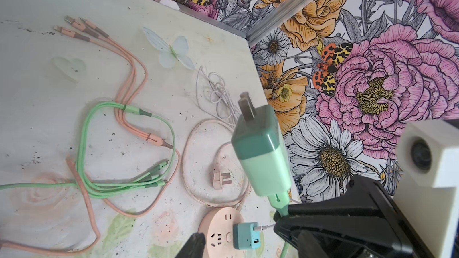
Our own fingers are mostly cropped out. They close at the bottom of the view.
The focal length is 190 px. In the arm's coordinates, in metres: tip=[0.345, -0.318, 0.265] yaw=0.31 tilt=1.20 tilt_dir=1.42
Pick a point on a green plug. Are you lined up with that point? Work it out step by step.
Green plug: pixel (257, 137)
Where the gripper would land if it went straight down: (97, 251)
Offset right in the image ≈ -0.007 m (measured parallel to the ground, though from here the point appears right of the landing spot)
Offset up in the image ≈ 0.050 m
Image right, in the arm's axes = (cos(yaw), sin(yaw)) = (cos(0.31), sin(0.31)) = (0.952, 0.305)
Image up, in the arm's axes = (-sin(yaw), cos(yaw)) = (-0.305, 0.952)
Move = offset right × image right + offset up × image up = -0.007 × (0.952, 0.305) + 0.050 × (-0.305, 0.952) = (-0.022, 0.045) m
Goal = tip + move = (0.345, -0.318) + (-0.022, 0.045) = (0.323, -0.273) m
Length of the move = √((-0.022)² + 0.045²) = 0.050 m
Lined up (within 0.02 m)? 0.050 ≥ 0.02, so no
